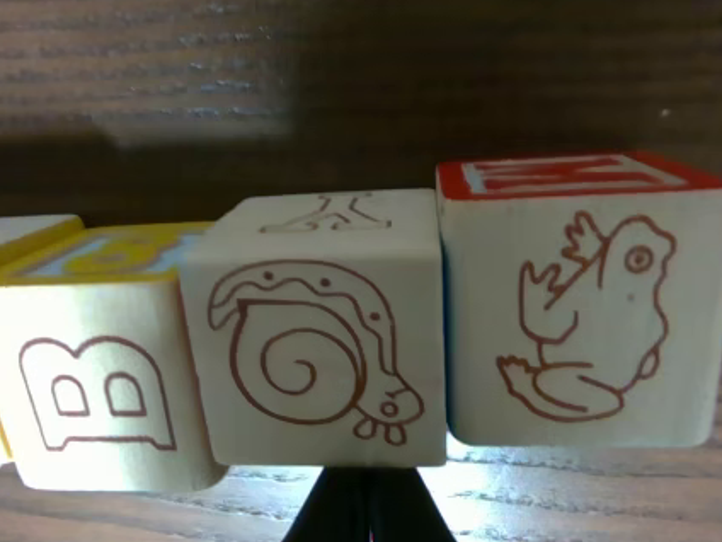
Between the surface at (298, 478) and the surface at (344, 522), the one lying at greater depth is the surface at (298, 478).
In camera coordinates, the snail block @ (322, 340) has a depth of 2.5 inches.
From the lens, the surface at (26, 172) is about 3.7 inches away.
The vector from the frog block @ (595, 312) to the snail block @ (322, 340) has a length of 1.2 inches.
